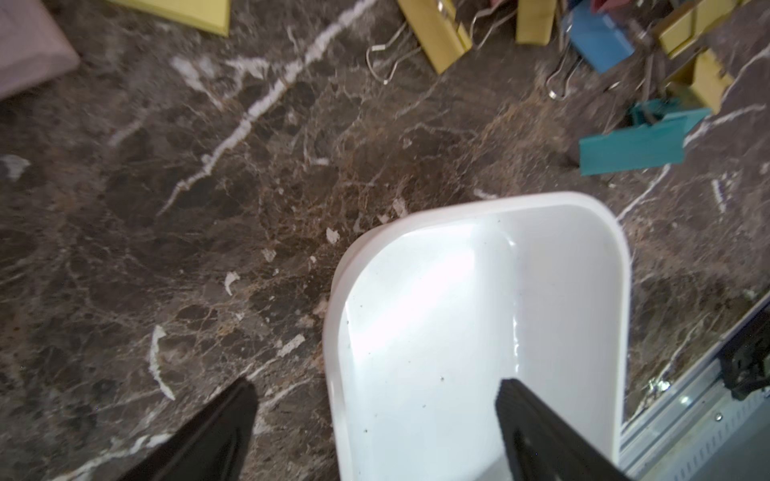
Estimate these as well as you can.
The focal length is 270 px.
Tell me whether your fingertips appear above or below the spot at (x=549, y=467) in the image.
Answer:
Above
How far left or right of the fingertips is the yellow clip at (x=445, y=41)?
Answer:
Right by 3.9cm
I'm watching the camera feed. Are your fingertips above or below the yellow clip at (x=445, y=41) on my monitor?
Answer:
Below
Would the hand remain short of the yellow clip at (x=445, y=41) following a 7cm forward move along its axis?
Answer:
Yes
